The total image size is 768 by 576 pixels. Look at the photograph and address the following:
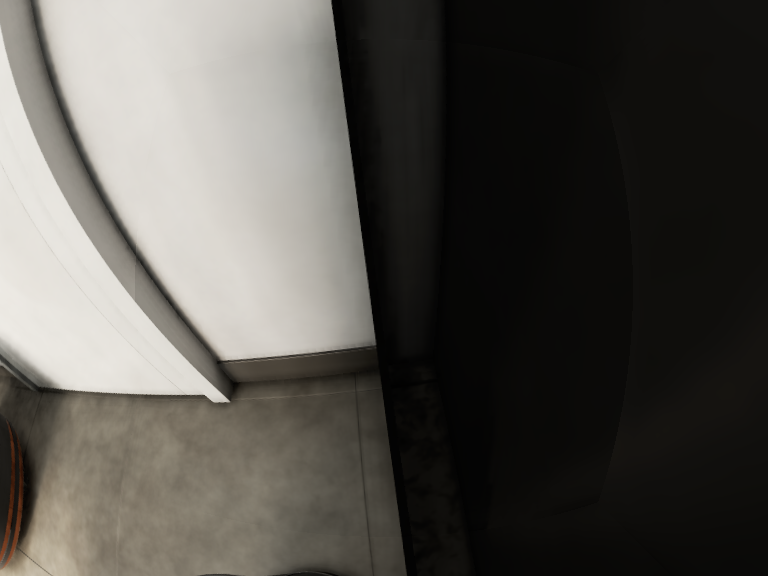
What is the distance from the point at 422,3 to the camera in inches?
8.57

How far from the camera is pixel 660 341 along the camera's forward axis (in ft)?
0.275

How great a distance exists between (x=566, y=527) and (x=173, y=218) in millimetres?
523

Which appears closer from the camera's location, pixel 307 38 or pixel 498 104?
pixel 498 104

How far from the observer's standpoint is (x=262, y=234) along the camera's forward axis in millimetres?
401

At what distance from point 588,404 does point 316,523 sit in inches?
21.42

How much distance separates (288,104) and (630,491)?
0.403 m

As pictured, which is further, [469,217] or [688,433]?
[469,217]

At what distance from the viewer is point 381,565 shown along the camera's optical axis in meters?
0.400

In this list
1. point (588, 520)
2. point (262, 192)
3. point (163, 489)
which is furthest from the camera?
point (163, 489)

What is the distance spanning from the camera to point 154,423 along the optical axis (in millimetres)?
592

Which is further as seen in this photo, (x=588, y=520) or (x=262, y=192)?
(x=262, y=192)

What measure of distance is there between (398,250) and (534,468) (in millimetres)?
332

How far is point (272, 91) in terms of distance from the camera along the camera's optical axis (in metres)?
0.270

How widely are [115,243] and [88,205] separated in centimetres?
7.5

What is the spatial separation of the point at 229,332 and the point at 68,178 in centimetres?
39.3

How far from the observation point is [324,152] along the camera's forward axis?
33.1cm

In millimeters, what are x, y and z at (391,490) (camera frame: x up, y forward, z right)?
(-371, 500, 14)

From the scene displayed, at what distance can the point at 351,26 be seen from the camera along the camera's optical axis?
0.759 feet

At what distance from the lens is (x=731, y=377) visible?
0.163ft

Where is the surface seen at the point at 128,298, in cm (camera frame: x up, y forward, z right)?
(-1.6, 37.1, -38.7)

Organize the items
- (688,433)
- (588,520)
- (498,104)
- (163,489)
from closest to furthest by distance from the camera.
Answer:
(688,433)
(588,520)
(498,104)
(163,489)

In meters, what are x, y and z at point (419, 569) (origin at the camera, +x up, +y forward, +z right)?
(-0.484, 0.391, 0.061)
